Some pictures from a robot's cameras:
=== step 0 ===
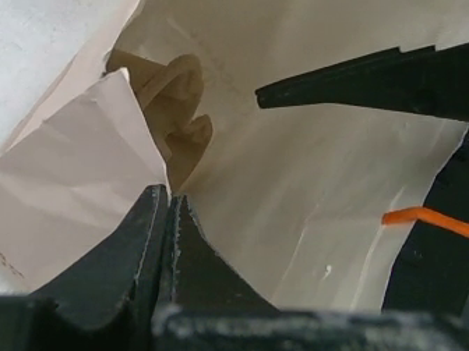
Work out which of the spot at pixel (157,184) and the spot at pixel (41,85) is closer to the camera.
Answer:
spot at pixel (157,184)
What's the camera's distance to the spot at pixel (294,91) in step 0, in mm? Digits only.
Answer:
196
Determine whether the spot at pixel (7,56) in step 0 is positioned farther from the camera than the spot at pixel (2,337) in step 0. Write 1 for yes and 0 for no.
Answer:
1
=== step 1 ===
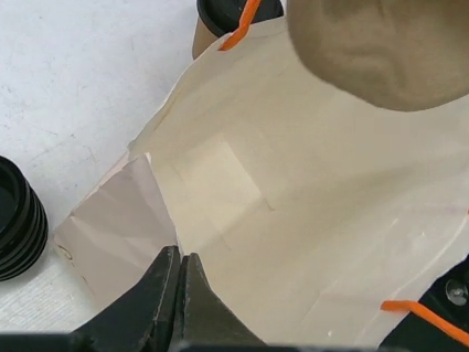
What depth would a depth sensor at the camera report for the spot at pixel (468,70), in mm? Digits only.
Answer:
155
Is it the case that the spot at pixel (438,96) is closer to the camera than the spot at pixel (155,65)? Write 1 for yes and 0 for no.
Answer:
1
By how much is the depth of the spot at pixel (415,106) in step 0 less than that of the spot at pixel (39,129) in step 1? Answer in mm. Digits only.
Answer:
259
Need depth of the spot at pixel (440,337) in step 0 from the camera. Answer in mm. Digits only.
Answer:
34
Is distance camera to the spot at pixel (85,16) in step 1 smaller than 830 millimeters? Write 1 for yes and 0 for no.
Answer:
1
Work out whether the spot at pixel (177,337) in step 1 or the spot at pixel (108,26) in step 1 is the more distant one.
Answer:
spot at pixel (108,26) in step 1
